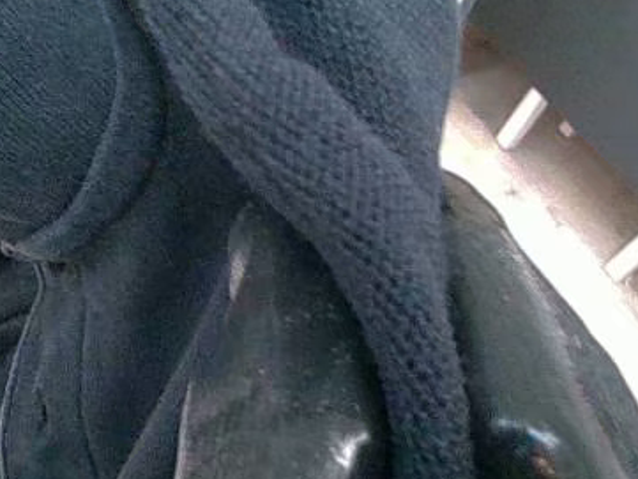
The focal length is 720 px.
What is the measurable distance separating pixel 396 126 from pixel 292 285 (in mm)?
18

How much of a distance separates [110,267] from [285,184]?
0.066m

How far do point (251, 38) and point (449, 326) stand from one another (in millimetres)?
29

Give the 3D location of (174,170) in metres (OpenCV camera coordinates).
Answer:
(-0.021, -0.010, 0.103)

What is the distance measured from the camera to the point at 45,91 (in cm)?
10.3

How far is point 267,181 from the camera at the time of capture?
60 mm

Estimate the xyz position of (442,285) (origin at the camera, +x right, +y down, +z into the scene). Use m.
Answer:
(0.011, 0.004, 0.063)

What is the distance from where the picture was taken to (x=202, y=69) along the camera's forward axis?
0.197 feet

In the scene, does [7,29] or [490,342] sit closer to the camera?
[490,342]

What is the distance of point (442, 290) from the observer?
0.062 m

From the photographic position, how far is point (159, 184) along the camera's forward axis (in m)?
0.105

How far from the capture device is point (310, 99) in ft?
0.197

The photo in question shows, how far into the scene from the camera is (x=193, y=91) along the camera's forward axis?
61mm

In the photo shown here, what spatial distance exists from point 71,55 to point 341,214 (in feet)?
0.202

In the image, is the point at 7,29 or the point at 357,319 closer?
the point at 357,319

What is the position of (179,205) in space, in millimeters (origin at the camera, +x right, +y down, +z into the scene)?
(-21, -5, 107)

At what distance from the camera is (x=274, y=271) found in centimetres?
6.4

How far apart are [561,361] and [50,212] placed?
8.0 centimetres

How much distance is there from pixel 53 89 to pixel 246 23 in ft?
0.174

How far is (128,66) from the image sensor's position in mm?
90
